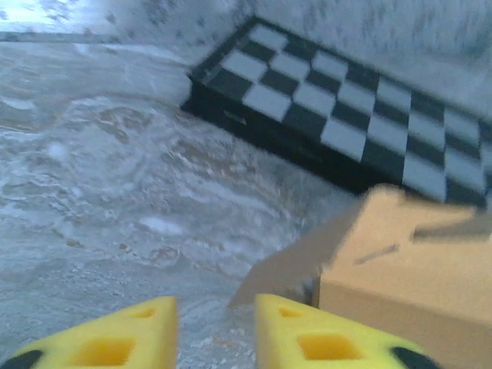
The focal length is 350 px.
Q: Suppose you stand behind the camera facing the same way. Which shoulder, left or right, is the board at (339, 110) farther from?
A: Left.
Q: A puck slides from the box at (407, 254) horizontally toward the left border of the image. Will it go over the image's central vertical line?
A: Yes.
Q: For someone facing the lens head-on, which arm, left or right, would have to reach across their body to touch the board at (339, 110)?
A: Right.
